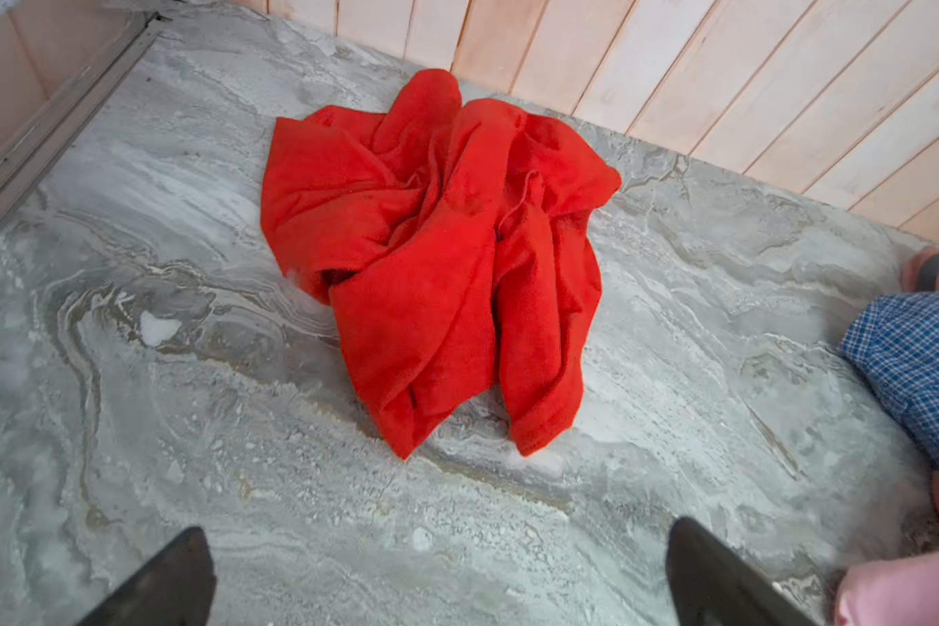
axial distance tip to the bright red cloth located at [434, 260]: 15 cm.
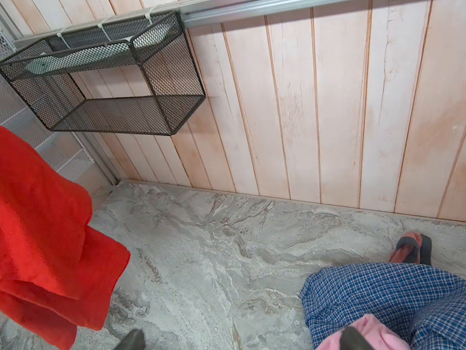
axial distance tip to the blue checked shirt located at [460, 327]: 11 cm.
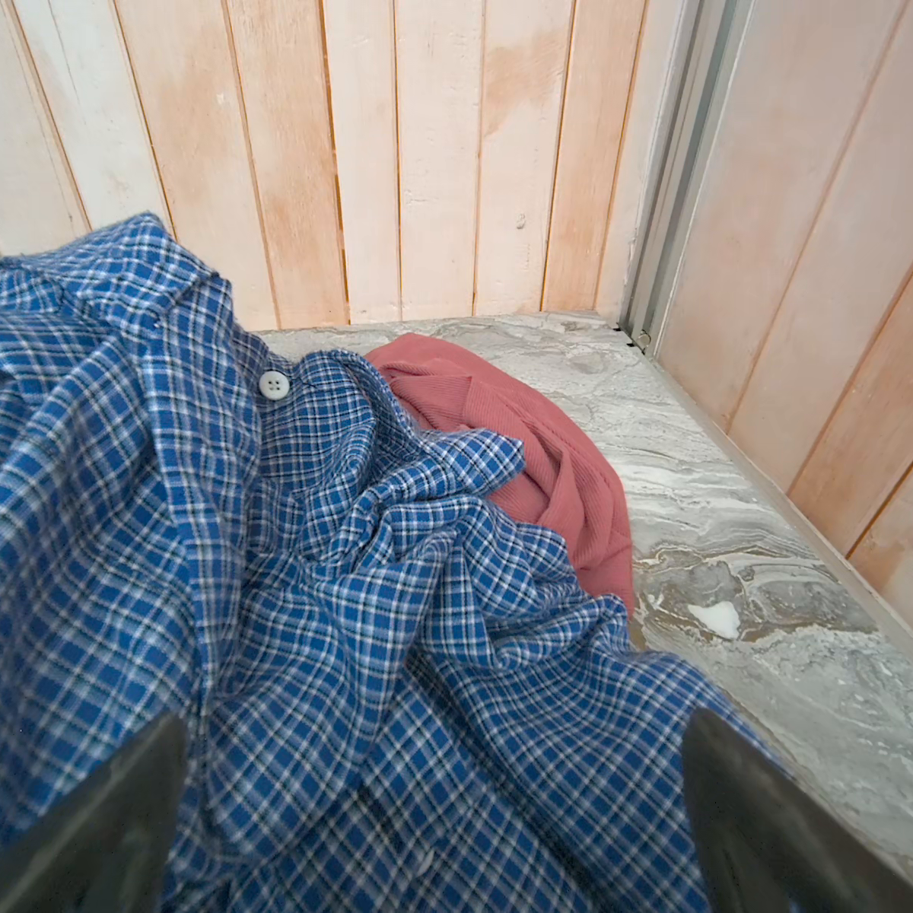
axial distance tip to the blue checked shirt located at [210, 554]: 4 cm.
